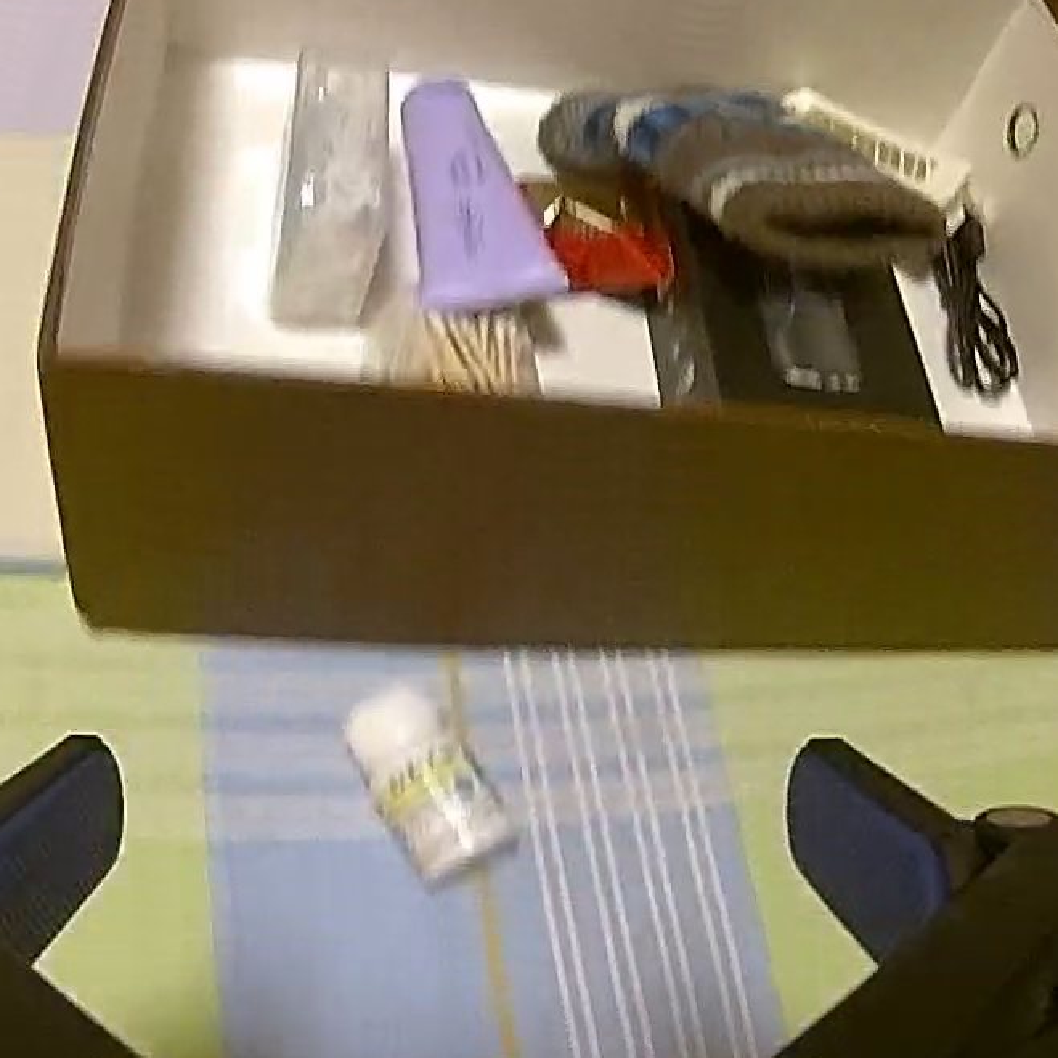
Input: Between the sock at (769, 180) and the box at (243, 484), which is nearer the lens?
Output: box
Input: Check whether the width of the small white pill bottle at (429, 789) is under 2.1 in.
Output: yes
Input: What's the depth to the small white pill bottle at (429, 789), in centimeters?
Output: 28.7
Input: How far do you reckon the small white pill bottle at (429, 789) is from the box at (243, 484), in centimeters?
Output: 9.0
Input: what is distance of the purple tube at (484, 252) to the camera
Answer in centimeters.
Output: 37.7
